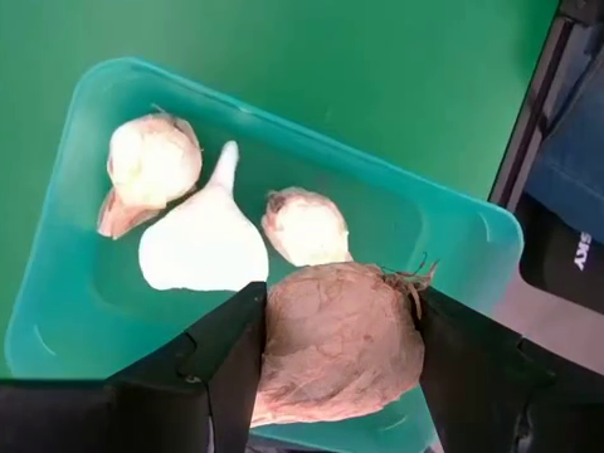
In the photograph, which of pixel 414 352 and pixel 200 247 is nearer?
pixel 414 352

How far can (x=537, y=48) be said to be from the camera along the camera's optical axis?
0.24 m

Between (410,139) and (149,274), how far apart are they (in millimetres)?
160

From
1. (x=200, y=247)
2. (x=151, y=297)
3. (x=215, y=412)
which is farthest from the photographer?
(x=151, y=297)

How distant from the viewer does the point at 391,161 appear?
0.780 ft

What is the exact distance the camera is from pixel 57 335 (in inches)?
8.46

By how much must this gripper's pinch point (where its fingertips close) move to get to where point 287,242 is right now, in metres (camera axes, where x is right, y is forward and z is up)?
(-0.013, 0.078, 0.013)

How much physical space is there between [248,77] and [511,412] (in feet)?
0.63

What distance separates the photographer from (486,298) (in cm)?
24.3

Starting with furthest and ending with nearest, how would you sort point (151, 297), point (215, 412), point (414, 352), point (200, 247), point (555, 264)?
point (555, 264) → point (151, 297) → point (200, 247) → point (414, 352) → point (215, 412)

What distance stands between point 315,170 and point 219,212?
72mm

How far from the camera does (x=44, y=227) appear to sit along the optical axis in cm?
20.1

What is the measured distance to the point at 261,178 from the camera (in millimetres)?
222

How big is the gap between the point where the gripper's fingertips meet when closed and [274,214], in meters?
0.08

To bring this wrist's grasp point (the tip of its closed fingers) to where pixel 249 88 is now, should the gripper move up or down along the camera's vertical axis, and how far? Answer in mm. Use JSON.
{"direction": "up", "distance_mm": 91}

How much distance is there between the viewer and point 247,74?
20.8cm

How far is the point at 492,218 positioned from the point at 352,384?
181 mm

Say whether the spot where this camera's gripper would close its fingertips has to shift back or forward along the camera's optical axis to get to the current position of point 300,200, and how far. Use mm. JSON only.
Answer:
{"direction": "forward", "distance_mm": 75}

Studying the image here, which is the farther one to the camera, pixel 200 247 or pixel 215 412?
pixel 200 247

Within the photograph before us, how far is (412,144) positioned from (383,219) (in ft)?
0.15

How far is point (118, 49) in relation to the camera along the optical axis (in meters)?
0.19

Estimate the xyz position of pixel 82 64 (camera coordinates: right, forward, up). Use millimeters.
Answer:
(-105, 190, 77)

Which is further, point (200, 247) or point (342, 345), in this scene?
point (200, 247)

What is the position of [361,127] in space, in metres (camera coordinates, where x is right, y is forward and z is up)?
(0.033, 0.228, 0.055)

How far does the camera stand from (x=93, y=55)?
190mm

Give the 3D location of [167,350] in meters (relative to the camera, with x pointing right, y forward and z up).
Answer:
(-0.022, 0.067, -0.021)

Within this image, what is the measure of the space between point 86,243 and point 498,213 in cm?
22.5
